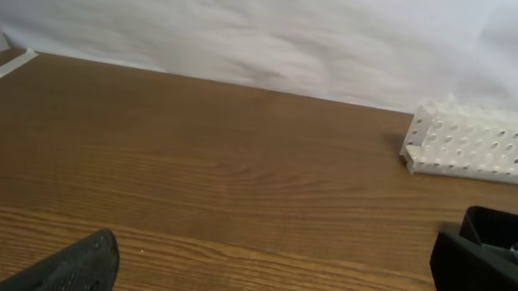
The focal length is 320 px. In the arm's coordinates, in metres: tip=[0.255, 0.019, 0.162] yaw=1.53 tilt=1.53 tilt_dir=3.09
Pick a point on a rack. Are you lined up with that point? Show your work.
Rack: pixel (478, 141)
Going straight down, the gripper lands: below the image
Gap right in the image ≈ 0.282 m
Gap up in the image ≈ 0.331 m
Image right, in the arm's axes = (cos(yaw), sin(yaw)) = (cos(1.53), sin(1.53)) = (0.041, 0.999)
Image up, in the arm's axes = (-sin(yaw), cos(yaw)) = (-0.999, 0.041)
Move = gap right * image right + gap up * image up = 0.282 * (0.041, 0.999) + 0.331 * (-0.999, 0.041) = (-0.319, 0.295) m
Target = tip + move = (0.255, 0.019) + (-0.319, 0.295) = (-0.064, 0.314) m
Length of the move = sqrt((-0.319)^2 + 0.295^2) = 0.434 m
Lined up (within 0.02 m)? 0.434 >= 0.02, so no
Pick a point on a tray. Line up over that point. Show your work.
Tray: pixel (503, 235)
Going straight down, the gripper lands: below the image
Gap right in the image ≈ 0.258 m
Gap up in the image ≈ 0.194 m
Image right, in the arm's axes = (cos(yaw), sin(yaw)) = (cos(1.53), sin(1.53)) = (0.041, 0.999)
Image up, in the arm's axes = (-sin(yaw), cos(yaw)) = (-0.999, 0.041)
Move = gap right * image right + gap up * image up = 0.258 * (0.041, 0.999) + 0.194 * (-0.999, 0.041) = (-0.183, 0.266) m
Target = tip + move = (0.255, 0.019) + (-0.183, 0.266) = (0.072, 0.285) m
Length of the move = sqrt((-0.183)^2 + 0.266^2) = 0.323 m
Lined up already (within 0.02 m)? 0.323 >= 0.02, so no
